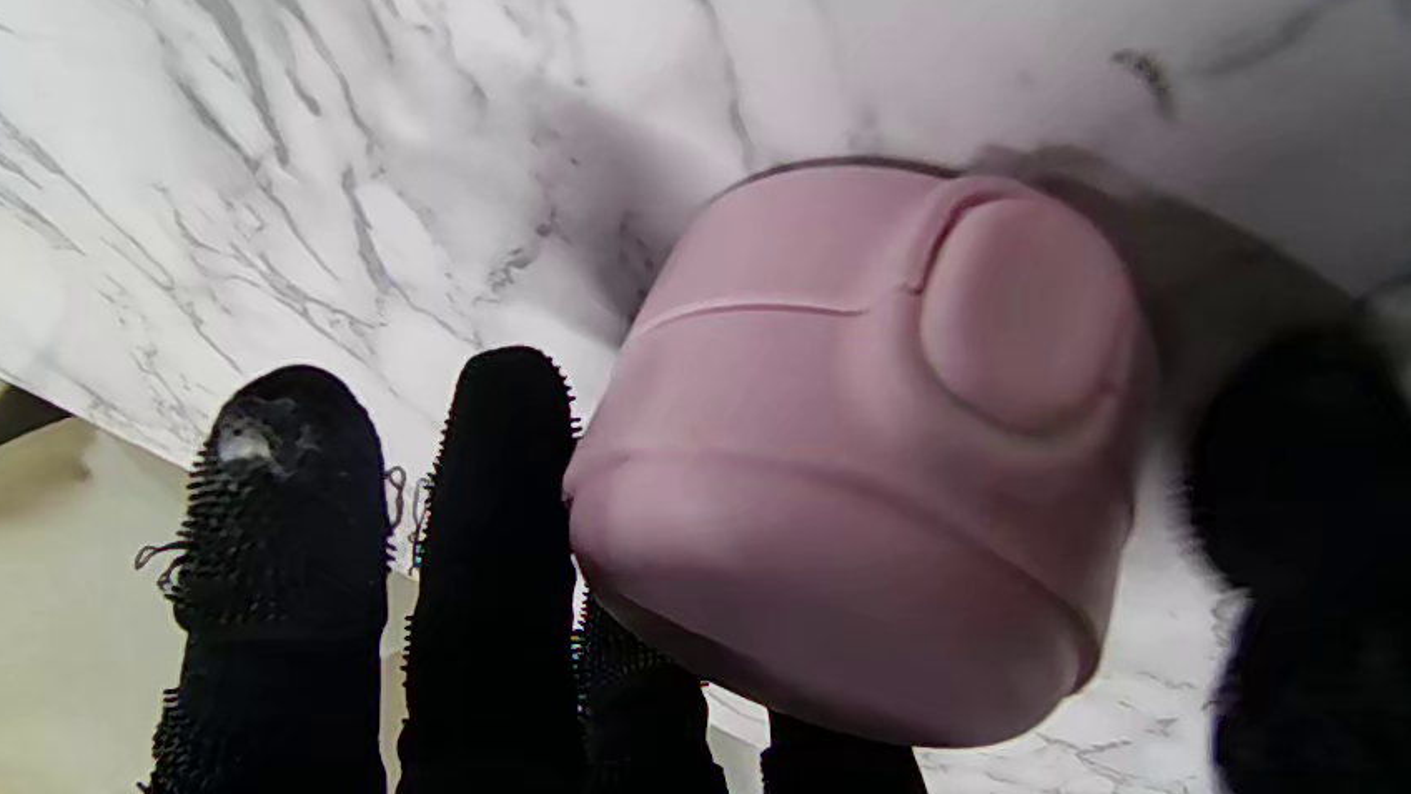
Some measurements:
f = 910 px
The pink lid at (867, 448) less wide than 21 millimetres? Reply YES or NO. NO.
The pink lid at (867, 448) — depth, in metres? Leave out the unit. 0.079
